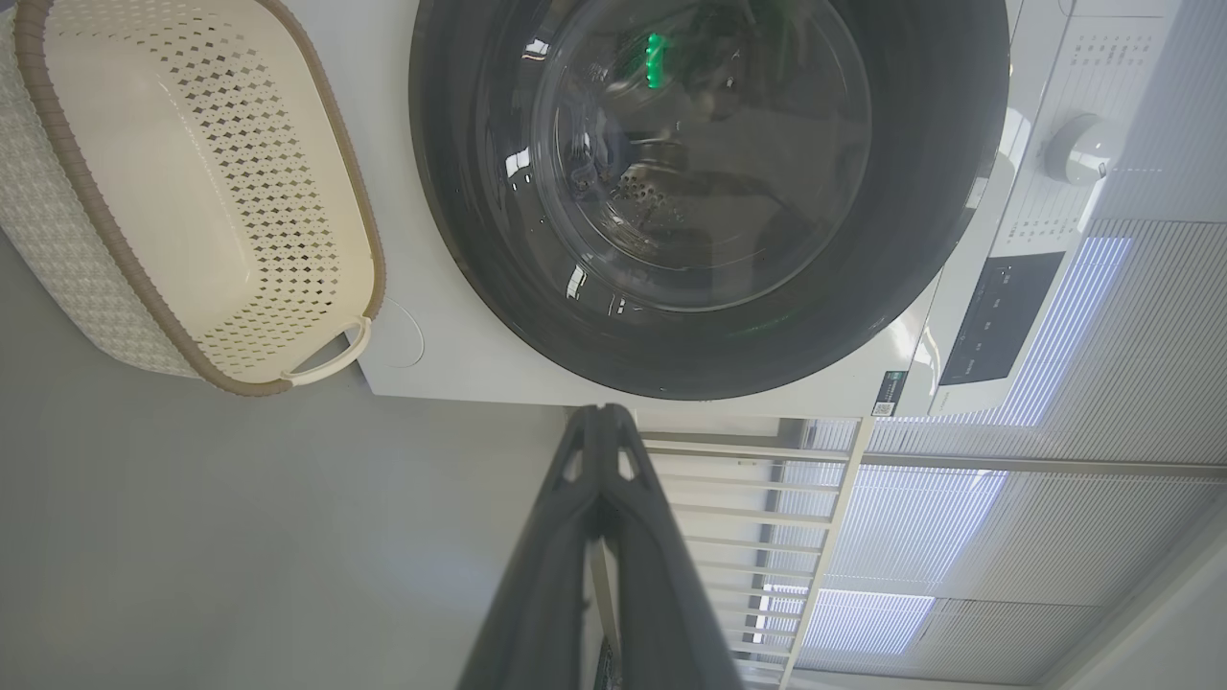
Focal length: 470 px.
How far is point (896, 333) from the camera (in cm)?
45.3
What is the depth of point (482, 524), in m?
0.988
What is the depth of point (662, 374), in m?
0.467
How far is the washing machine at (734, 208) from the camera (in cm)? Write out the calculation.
Real span ≈ 63.8 cm
Edge pixels: (374, 208), (1092, 208)
Span in pixels = 1092 − 374 = 718 px
Distance = focal length × real span / span in pixels = 470 × 63.8 / 718 = 41.8 cm
